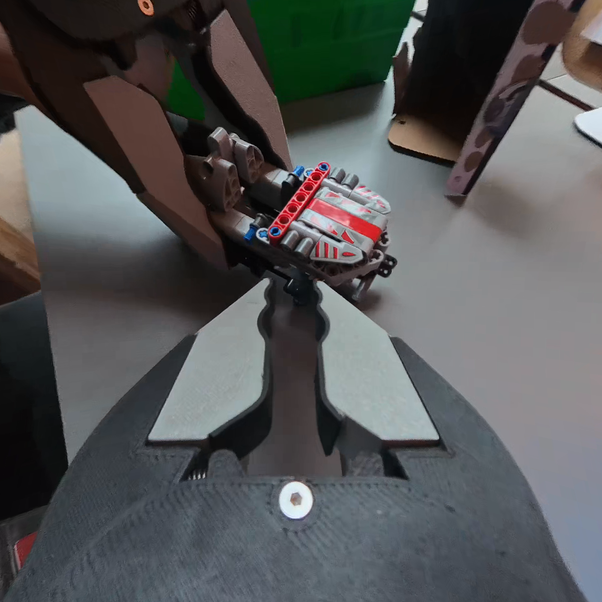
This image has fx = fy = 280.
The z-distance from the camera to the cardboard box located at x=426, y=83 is 12.4 inches.
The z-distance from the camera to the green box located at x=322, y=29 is 11.1 inches.
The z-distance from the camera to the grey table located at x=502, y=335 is 7.6 inches.
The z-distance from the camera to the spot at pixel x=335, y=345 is 3.6 inches.
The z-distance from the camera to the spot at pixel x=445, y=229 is 9.5 inches.
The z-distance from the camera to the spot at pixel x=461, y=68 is 11.6 inches.
